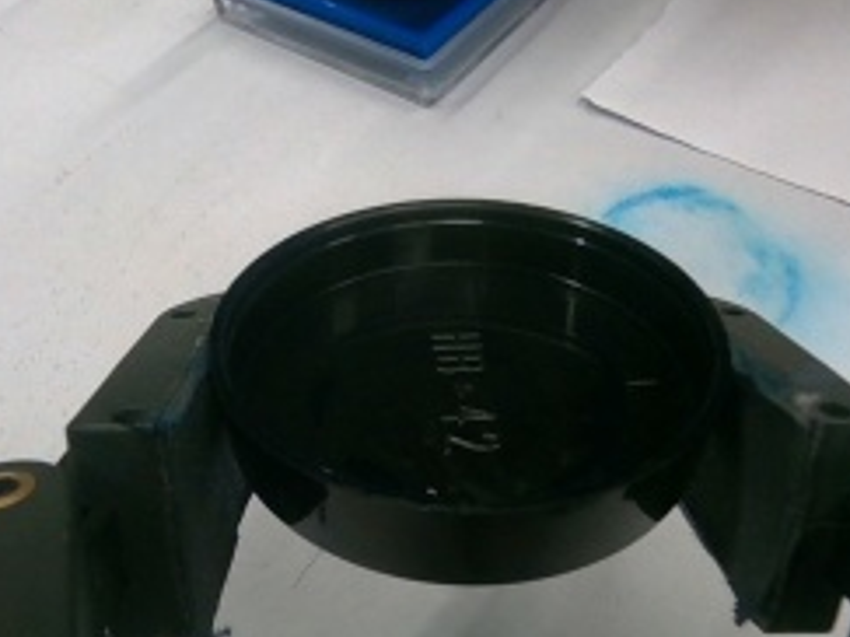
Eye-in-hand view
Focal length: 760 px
Width of the round black plastic cap at pixel 466,390 please. I need it in centimetres. Format: JSON

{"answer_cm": 5.9}

Please report the distance between the lens and the round black plastic cap at pixel 466,390. I need it in centimetres. Format: JSON

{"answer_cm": 10.5}

